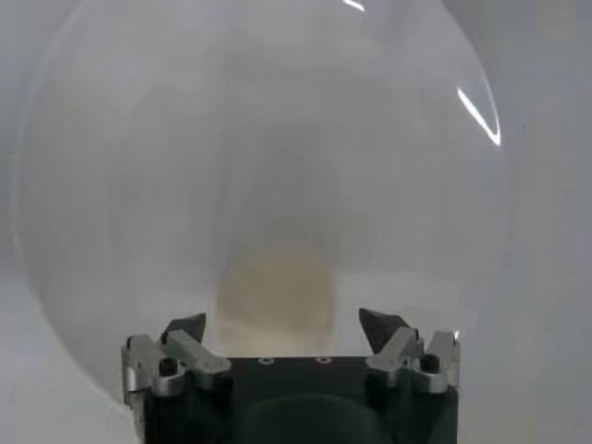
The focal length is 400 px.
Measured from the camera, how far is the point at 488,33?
30.9cm

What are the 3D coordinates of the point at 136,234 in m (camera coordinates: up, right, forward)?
(-0.008, -0.096, 0.233)

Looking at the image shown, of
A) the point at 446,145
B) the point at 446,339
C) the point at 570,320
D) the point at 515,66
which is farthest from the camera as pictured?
the point at 570,320

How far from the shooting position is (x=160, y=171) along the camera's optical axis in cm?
23.6

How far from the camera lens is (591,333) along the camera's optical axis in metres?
0.371

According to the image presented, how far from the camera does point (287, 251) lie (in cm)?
26.7

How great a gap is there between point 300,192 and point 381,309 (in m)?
0.104

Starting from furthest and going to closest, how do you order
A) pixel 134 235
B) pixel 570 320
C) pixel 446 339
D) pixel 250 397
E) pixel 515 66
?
pixel 570 320
pixel 515 66
pixel 134 235
pixel 446 339
pixel 250 397

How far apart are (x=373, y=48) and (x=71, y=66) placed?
0.183m

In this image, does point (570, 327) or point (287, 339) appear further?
point (570, 327)

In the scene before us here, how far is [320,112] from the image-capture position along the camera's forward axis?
26.7 cm

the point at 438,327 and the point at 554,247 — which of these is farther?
the point at 554,247

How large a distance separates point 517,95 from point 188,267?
0.281 meters

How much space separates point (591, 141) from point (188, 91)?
0.331m

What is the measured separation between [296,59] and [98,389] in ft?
0.795

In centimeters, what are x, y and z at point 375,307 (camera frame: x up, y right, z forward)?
(-6.1, 5.7, 29.0)

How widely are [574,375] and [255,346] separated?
0.302 m

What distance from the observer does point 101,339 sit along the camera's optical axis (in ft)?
0.714

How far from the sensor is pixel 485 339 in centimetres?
33.0

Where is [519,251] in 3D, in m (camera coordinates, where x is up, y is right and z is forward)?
(-0.024, 0.180, 0.333)

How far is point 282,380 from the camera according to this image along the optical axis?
0.494 feet

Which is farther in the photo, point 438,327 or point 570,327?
point 570,327

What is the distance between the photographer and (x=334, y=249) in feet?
0.912
